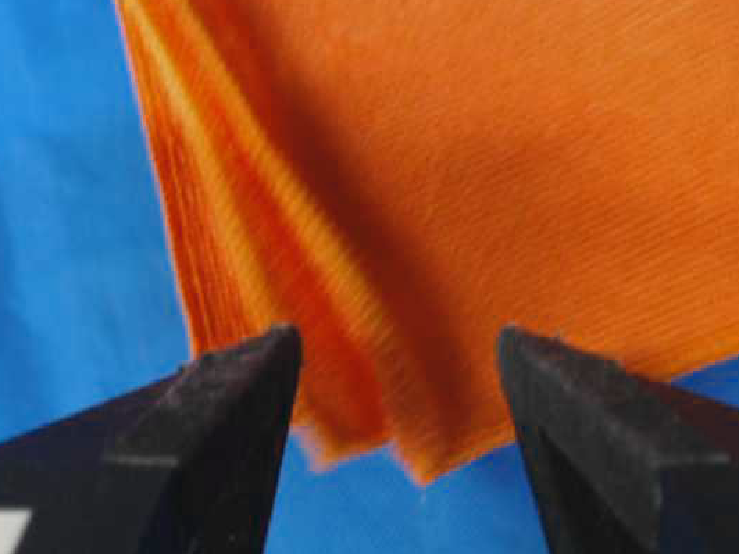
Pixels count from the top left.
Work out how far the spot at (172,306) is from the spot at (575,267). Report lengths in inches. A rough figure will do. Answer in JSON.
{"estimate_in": 4}
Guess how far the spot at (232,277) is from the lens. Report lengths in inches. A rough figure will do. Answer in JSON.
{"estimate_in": 8}
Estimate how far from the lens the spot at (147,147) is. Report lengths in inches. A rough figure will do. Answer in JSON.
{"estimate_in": 9}
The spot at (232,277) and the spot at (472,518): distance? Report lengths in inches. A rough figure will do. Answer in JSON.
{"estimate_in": 3}
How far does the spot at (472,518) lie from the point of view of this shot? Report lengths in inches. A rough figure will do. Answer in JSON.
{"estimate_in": 8}
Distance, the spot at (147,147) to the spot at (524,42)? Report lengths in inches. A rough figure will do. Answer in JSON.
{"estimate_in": 4}
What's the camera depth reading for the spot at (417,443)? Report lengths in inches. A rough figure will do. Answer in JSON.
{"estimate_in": 8}
